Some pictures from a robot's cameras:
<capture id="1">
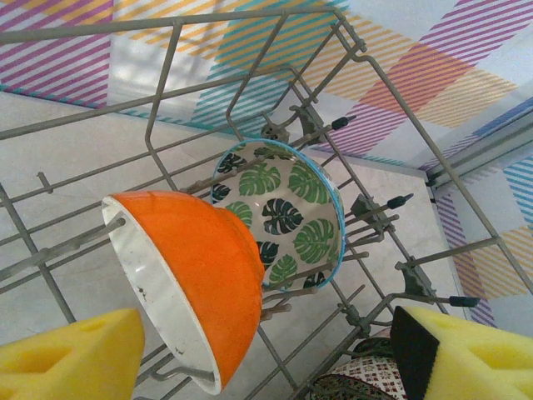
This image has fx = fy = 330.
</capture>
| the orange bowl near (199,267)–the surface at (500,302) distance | 51 centimetres |
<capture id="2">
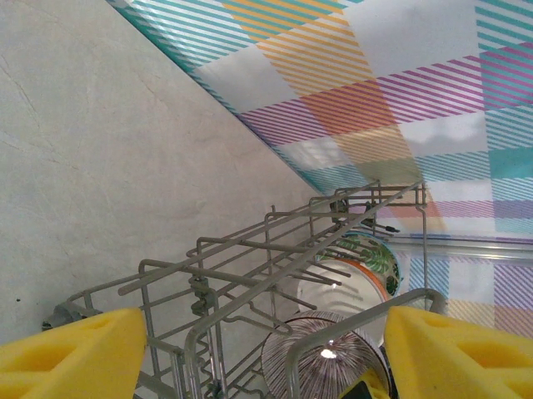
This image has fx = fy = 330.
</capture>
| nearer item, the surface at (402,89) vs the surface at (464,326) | The surface at (464,326) |
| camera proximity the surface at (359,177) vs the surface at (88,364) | The surface at (88,364) |
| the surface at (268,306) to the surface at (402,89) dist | 30 centimetres |
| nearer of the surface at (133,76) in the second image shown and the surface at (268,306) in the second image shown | The surface at (133,76) in the second image shown |
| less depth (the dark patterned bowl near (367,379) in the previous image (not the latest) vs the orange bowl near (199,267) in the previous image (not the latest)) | The orange bowl |
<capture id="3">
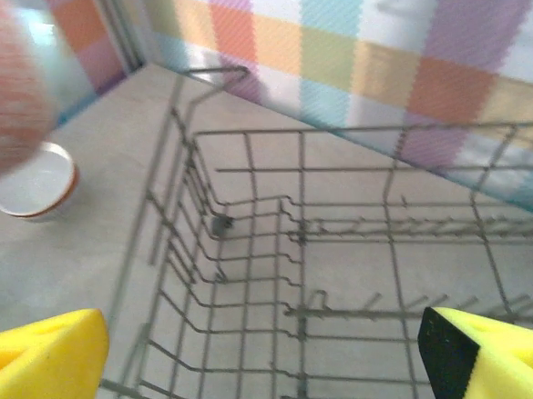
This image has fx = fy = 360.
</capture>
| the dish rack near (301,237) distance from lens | 49 centimetres |
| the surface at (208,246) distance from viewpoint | 50 centimetres |
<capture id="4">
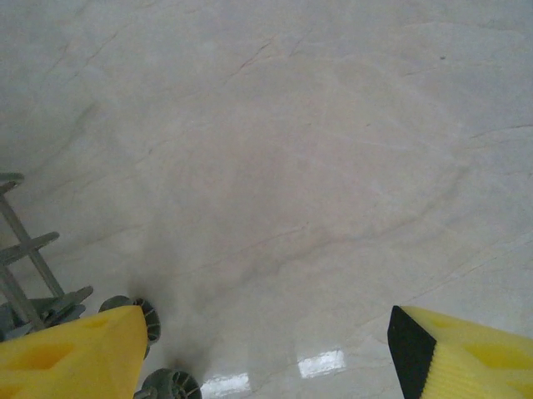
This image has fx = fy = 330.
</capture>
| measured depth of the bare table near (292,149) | 18 centimetres |
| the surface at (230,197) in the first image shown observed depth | 29 centimetres |
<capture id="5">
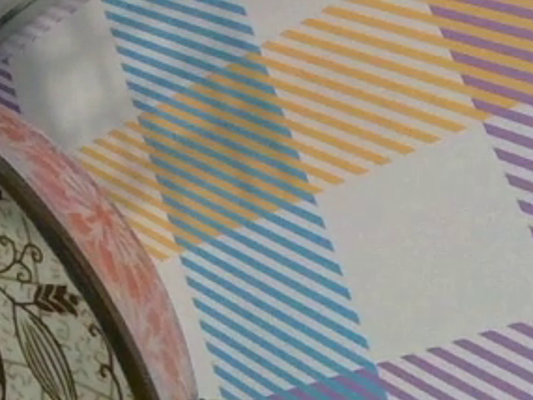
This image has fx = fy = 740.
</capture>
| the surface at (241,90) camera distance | 40 centimetres |
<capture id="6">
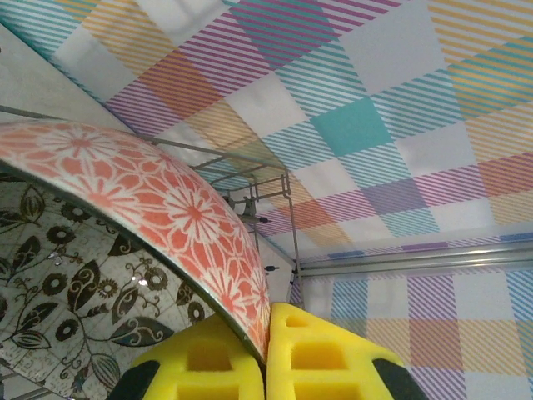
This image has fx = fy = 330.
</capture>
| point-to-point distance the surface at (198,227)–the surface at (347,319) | 75 centimetres |
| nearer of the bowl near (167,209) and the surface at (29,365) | The bowl near (167,209) |
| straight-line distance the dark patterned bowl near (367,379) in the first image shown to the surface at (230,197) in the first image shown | 17 centimetres |
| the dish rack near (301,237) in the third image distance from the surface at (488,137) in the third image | 28 centimetres |
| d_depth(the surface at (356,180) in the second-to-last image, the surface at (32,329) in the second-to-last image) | 24 centimetres |
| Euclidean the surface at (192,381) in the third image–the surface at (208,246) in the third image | 17 centimetres |
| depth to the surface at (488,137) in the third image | 48 centimetres |
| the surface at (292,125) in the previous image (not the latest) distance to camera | 39 centimetres |
